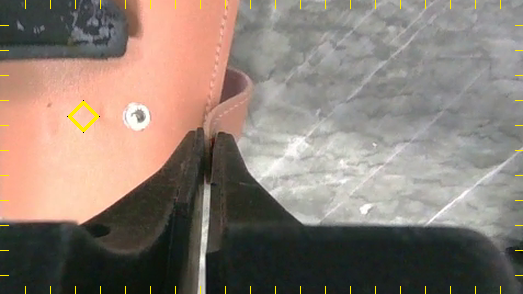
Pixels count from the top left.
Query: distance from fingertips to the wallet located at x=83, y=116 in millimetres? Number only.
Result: 42
